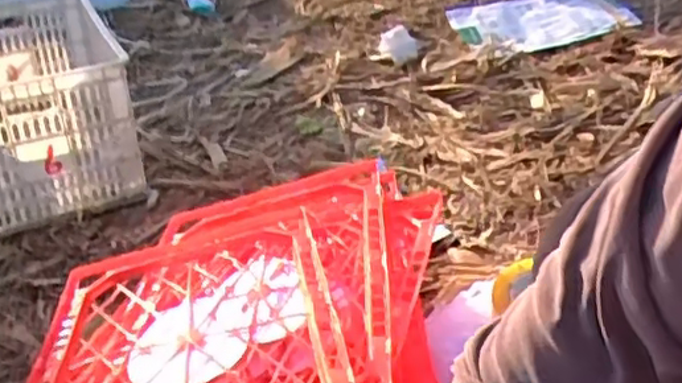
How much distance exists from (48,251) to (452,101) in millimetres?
758

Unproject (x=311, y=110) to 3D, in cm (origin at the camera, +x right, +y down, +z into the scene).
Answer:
(-5.6, -15.4, 152.6)

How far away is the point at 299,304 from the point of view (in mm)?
821

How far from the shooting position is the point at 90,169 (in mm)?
1297

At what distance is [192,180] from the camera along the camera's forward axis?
1.355 m

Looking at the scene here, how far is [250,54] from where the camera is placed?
5.700ft

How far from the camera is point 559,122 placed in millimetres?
1437

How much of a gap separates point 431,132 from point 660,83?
0.426 metres

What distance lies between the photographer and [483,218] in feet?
3.977

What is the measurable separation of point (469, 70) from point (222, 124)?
496 millimetres

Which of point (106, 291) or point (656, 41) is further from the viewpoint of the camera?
point (656, 41)

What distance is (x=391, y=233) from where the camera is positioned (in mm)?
923

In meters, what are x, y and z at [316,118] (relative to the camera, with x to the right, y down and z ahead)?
(-0.045, -0.138, 1.508)

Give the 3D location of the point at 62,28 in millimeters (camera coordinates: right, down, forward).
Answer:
(-506, -298, 1483)

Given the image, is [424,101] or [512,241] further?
[424,101]

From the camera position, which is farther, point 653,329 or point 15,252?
point 15,252

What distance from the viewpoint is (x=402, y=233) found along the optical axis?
92.5cm

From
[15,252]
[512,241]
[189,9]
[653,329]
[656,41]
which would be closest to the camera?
[653,329]

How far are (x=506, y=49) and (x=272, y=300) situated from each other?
97.6 cm

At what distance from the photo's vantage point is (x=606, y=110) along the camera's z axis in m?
1.445

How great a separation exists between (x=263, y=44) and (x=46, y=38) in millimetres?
450

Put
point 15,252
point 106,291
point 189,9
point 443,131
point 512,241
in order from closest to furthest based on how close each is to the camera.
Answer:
point 106,291
point 512,241
point 15,252
point 443,131
point 189,9

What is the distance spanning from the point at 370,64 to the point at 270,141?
313mm
